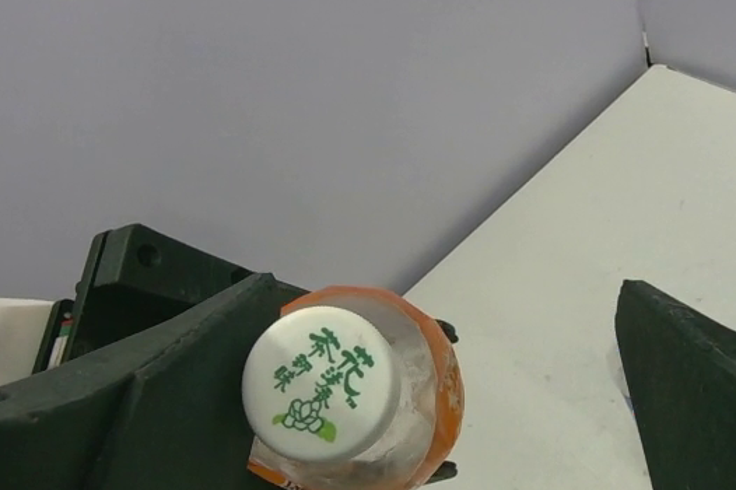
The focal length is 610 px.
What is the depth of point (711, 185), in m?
0.737
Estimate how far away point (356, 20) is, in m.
0.592
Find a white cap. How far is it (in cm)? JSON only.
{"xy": [322, 381], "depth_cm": 11.6}
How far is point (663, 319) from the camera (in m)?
0.117
